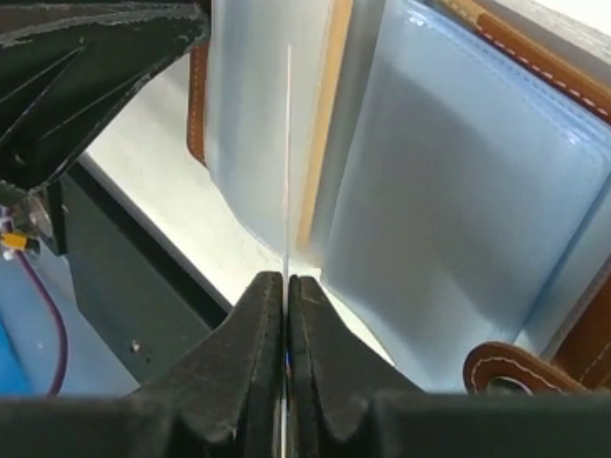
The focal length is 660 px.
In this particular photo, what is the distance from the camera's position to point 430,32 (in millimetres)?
134

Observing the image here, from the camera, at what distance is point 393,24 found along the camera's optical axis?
0.464 feet

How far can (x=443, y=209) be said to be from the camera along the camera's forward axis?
0.151 meters

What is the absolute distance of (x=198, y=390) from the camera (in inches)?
3.20

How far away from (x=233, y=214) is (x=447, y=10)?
0.386 ft

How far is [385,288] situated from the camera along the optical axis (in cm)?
18.2

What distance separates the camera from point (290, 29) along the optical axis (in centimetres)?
16.7

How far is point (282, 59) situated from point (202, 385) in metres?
0.113

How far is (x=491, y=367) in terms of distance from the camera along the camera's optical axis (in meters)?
0.143

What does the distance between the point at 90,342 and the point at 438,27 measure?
16.81 inches

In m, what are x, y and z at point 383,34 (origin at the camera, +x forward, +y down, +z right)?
(0.145, -0.044, 0.018)

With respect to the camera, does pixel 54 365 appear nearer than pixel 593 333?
No

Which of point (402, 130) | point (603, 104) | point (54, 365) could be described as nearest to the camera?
point (603, 104)

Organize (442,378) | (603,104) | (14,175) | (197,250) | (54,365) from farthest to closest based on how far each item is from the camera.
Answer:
(54,365) → (197,250) → (14,175) → (442,378) → (603,104)

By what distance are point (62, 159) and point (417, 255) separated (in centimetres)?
11.5

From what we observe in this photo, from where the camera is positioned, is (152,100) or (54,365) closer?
(152,100)

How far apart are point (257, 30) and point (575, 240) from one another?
101mm

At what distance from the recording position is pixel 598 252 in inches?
4.90

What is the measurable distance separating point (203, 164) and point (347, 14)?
0.113 m

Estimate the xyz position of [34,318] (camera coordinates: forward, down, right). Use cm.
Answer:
(61.8, 8.5, -25.6)

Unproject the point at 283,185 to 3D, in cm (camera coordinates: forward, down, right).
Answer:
(20.0, -1.3, -0.7)

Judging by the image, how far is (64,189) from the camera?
390mm

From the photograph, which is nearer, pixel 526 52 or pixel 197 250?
pixel 526 52
